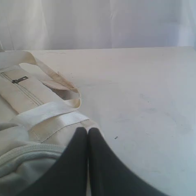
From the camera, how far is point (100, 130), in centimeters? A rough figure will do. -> Roughly 38 centimeters.
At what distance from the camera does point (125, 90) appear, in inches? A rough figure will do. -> Point (125, 90) sits about 19 inches away.
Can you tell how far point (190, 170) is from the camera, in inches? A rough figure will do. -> Around 12 inches.
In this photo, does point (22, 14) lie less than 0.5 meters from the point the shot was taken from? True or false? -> False.
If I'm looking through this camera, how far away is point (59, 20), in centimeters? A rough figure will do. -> Looks like 73 centimeters.
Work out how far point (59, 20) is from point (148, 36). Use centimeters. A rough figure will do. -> The distance is about 34 centimeters.
